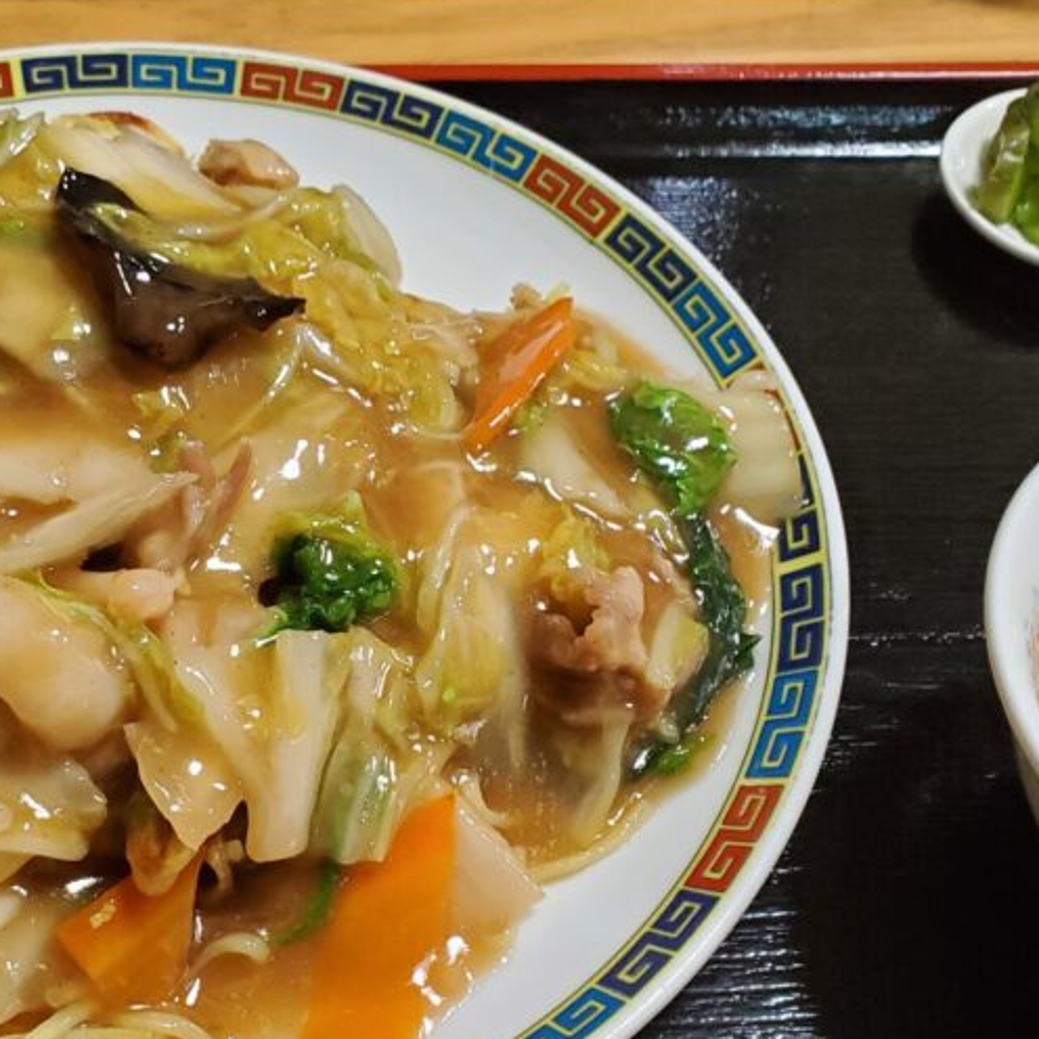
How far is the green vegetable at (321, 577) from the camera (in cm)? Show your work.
Edges: (260, 585), (399, 585)
Real size ≈ 2.2 cm
Apparent size = 399 - 260 = 139 px
Focal length ≈ 1570 px
Distance from the camera = focal length · real size / apparent size = 1570 · 2.2 / 139 = 24.8 cm
